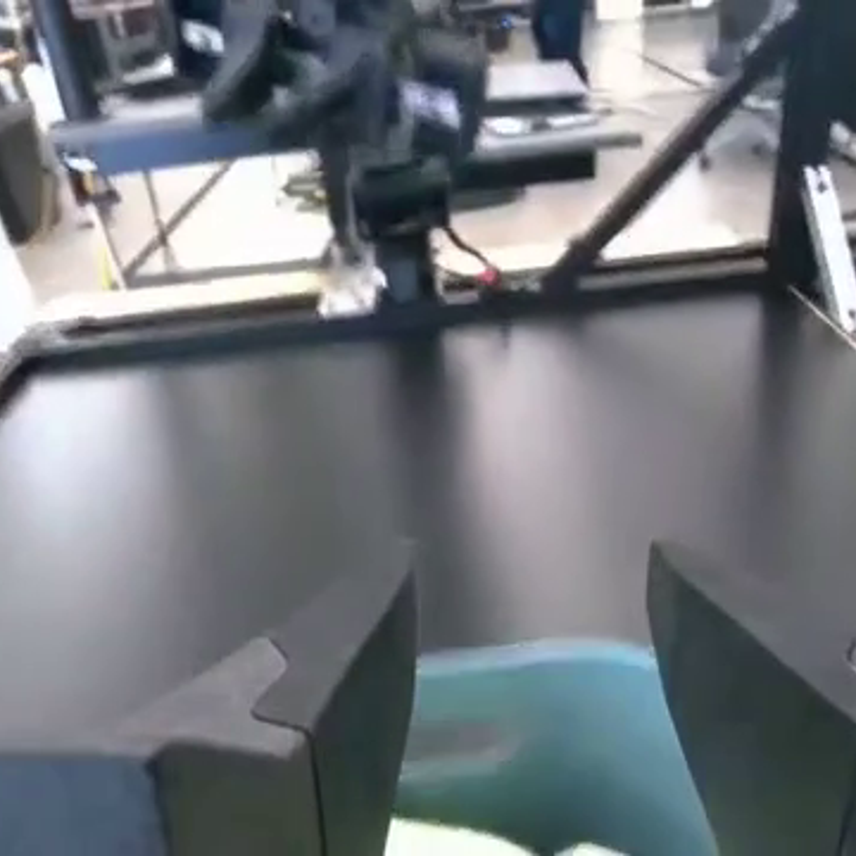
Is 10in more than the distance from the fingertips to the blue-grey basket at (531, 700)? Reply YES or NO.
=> YES
